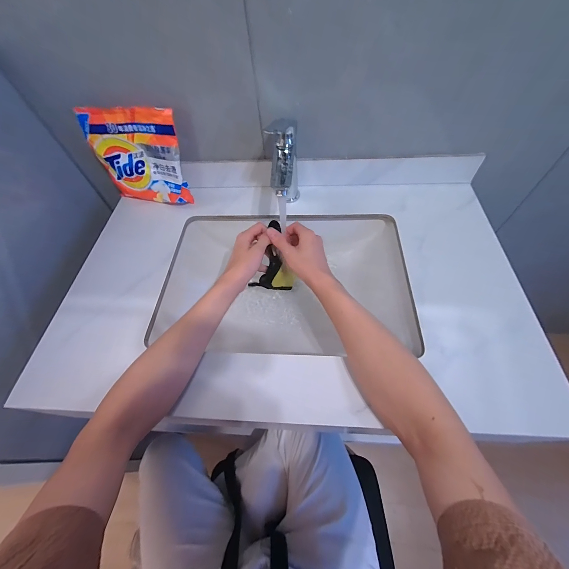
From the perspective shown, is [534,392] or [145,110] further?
[145,110]

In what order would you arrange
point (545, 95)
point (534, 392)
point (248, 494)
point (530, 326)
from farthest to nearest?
point (248, 494), point (545, 95), point (530, 326), point (534, 392)

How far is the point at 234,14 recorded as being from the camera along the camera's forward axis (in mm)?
395

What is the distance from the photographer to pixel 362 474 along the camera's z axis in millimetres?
661

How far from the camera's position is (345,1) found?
0.374m

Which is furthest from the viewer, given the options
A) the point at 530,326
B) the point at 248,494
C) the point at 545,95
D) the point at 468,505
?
the point at 248,494

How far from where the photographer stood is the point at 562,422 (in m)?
0.343

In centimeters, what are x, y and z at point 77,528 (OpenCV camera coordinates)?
(-17.6, 20.8, 22.6)

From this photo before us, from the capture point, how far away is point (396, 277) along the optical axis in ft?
1.641

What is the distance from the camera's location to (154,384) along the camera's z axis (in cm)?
34.0

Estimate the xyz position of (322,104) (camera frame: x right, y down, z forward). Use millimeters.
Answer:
(69, -329, 485)

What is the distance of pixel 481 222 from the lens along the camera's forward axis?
0.519m

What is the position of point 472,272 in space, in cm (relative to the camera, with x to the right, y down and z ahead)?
(32.8, -2.1, 46.4)

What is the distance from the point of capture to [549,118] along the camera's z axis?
471mm

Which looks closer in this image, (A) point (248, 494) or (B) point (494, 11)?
(B) point (494, 11)

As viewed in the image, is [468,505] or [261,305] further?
[261,305]

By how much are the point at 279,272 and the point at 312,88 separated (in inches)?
13.02

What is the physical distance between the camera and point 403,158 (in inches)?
22.02

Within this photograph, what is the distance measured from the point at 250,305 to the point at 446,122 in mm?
526

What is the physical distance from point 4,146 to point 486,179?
0.933m

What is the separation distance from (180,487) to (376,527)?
44.8cm

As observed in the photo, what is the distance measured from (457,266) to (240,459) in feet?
2.082

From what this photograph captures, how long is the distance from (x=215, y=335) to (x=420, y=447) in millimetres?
369
